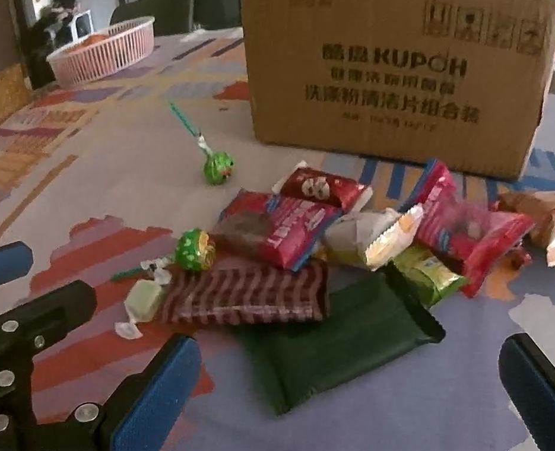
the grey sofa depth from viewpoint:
not in view
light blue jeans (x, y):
not found
camera depth of the dark green pouch near (339, 346):
161 mm
brown striped bar visible:
yes
